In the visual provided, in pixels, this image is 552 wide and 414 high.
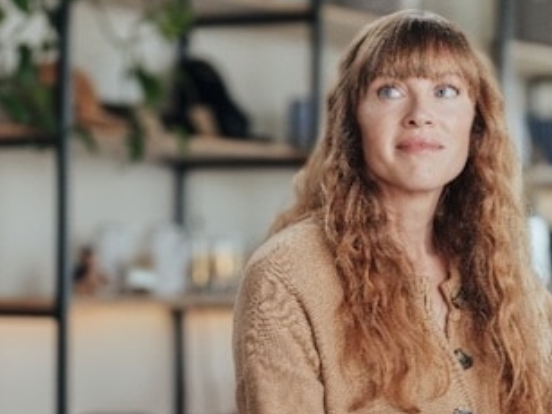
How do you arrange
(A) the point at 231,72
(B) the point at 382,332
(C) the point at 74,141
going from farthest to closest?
(A) the point at 231,72
(C) the point at 74,141
(B) the point at 382,332

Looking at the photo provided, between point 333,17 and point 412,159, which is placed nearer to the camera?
point 412,159

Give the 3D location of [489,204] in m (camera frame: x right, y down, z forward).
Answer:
(0.28, 0.00, 2.63)

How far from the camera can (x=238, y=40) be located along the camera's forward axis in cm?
597

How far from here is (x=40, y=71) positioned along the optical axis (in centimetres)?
487

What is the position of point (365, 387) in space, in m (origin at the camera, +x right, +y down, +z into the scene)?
(0.11, 0.22, 2.43)

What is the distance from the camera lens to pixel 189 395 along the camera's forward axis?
5850mm

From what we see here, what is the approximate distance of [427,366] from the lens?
8.16 feet

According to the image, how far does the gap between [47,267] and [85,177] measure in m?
0.27

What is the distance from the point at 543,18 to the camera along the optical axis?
6984 millimetres

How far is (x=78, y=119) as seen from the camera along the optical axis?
4903mm

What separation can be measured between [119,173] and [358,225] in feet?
10.1

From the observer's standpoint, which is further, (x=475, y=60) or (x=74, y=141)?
(x=74, y=141)

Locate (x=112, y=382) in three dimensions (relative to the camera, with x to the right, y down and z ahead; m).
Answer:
(-0.44, 0.48, 5.53)

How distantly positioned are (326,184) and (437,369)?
27 cm

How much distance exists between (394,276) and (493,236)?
0.59 ft

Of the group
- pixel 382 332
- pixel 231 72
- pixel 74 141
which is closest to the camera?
pixel 382 332

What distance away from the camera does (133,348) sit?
562cm

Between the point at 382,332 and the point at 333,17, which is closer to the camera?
the point at 382,332

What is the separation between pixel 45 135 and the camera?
15.5 ft

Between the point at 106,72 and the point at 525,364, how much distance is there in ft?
10.2

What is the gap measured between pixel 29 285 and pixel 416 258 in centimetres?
285

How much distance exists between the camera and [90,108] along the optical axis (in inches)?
195
